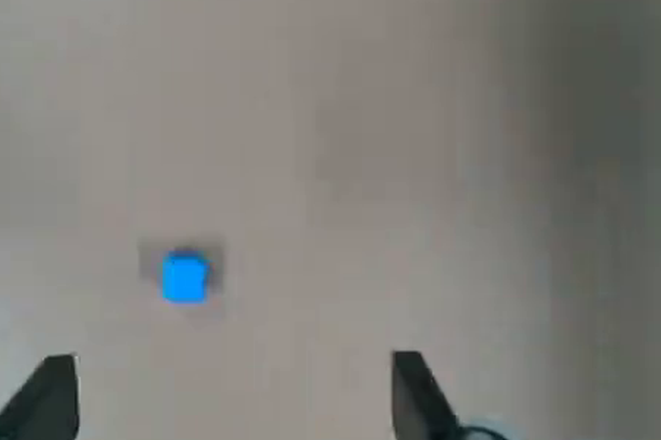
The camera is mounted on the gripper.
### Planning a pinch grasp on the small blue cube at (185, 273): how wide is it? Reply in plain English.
The real width of the small blue cube at (185, 273) is roughly 0.023 meters.

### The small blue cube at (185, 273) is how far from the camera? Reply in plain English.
Along the camera's viewing axis, the small blue cube at (185, 273) is 0.304 meters out.

